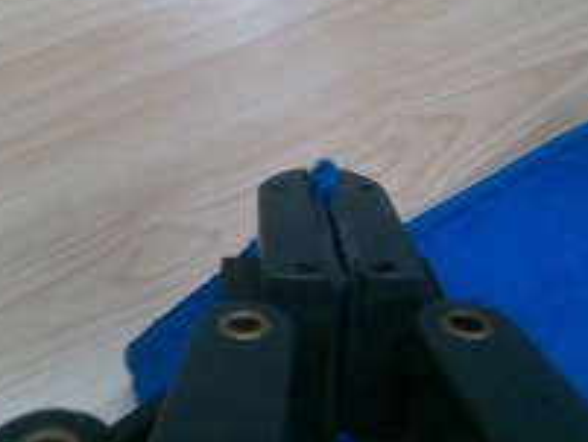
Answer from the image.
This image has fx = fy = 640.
Q: Find how much deeper the surface at (x=355, y=106) is than the surface at (x=124, y=232) in this image. No need to be exact.
A: 4 centimetres
Q: Is the surface at (x=124, y=144) less than 8.2 centimetres out from the lens? Return a boolean.
A: false
Q: Quick check: how far is the surface at (x=244, y=106) from the surface at (x=355, y=106)? No need to be exact.
A: 4 centimetres
Q: Please report the distance between the lens and the surface at (x=431, y=65). No need to be exact.
A: 24 centimetres
Q: Can you tell me whether the surface at (x=188, y=235) or the surface at (x=490, y=156) is closer to the camera?
A: the surface at (x=188, y=235)
Q: Is the surface at (x=244, y=106) out past 50 centimetres from the camera? Return a boolean.
A: false
Q: how far apart the surface at (x=124, y=144) and the surface at (x=188, y=235)
No need to be exact.
A: 4 centimetres
Q: In three-dimensional space, how far apart are the surface at (x=431, y=65) and the surface at (x=124, y=232)? No need to be exact.
A: 13 centimetres
